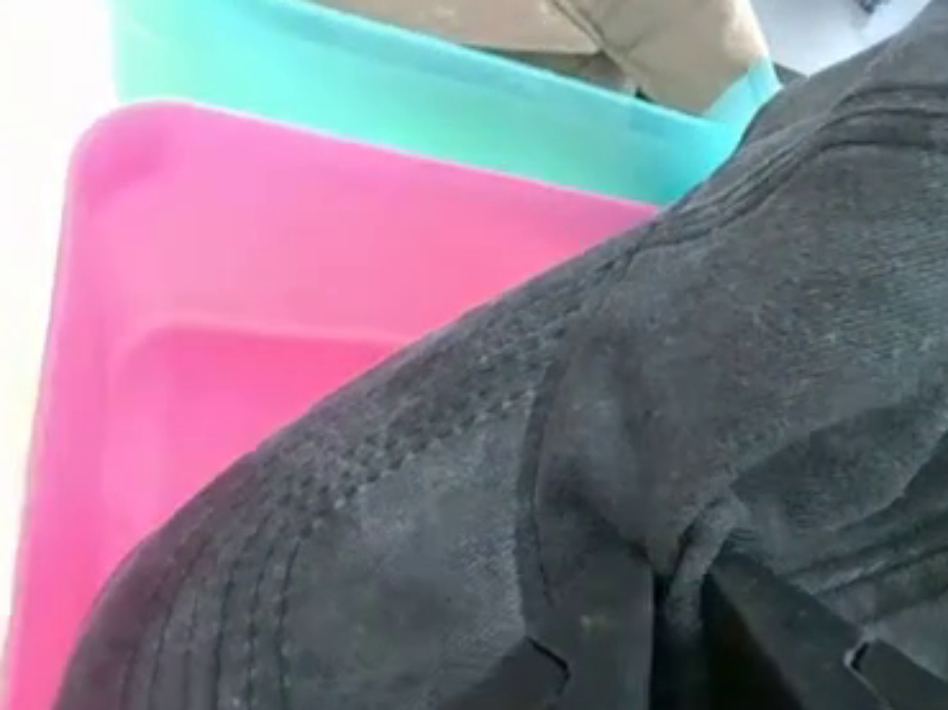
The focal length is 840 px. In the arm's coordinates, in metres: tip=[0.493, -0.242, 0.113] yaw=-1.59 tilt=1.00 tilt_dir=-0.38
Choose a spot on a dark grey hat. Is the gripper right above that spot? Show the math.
Dark grey hat: at (790, 344)
Where the gripper would land: (672, 571)
Gap right in the picture ~ 0.003 m
Gap up in the picture ~ 0.021 m
Picture right, in the arm's axes = (cos(yaw), sin(yaw)) = (cos(-1.59), sin(-1.59)) = (-0.019, -1.000)
Picture up, in the arm's axes = (-sin(yaw), cos(yaw)) = (1.000, -0.019)
Move = gap right * picture right + gap up * picture up = 0.003 * (-0.019, -1.000) + 0.021 * (1.000, -0.019) = (0.021, -0.003) m
Target = tip + move = (0.493, -0.242) + (0.021, -0.003) = (0.514, -0.245) m
Distance to move = sqrt(0.021**2 + (-0.003)**2) = 0.021 m
Lined up (within 0.02 m)? 0.021 >= 0.02, so no
